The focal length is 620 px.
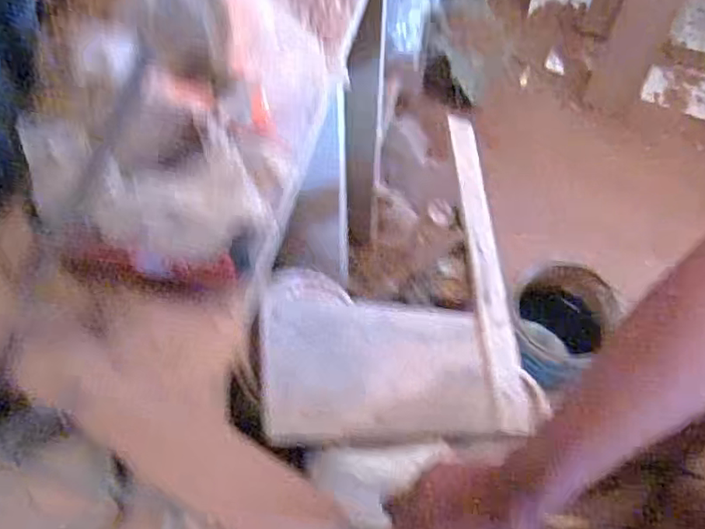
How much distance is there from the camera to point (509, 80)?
1666 millimetres

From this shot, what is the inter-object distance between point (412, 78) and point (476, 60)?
0.41m

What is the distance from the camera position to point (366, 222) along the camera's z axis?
49.11 inches

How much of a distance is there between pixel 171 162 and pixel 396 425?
0.53 metres

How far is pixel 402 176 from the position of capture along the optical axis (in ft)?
4.29

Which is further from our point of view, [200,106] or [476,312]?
[476,312]

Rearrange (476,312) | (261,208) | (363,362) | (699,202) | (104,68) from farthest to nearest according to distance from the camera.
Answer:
(699,202) > (476,312) > (363,362) > (104,68) > (261,208)

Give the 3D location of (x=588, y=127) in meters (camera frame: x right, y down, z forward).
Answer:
(0.600, -0.346, 1.584)

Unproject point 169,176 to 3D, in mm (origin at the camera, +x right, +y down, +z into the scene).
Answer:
(-97, -47, 330)

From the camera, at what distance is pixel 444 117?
1355 mm

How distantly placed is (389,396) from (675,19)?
1.40 meters

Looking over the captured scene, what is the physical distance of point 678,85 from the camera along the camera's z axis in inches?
61.52

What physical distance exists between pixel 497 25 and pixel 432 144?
544 mm

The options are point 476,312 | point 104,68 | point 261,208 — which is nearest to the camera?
point 261,208

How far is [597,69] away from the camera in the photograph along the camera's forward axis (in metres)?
1.71

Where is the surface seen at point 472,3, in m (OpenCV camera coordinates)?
(0.313, -0.677, 1.622)

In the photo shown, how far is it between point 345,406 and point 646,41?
55.59 inches

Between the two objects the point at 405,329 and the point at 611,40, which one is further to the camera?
the point at 611,40

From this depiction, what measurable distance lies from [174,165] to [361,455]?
52.5 centimetres

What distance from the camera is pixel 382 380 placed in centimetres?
78.7

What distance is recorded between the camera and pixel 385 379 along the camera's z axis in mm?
791

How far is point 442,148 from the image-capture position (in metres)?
1.32

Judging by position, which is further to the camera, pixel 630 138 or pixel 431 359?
pixel 630 138
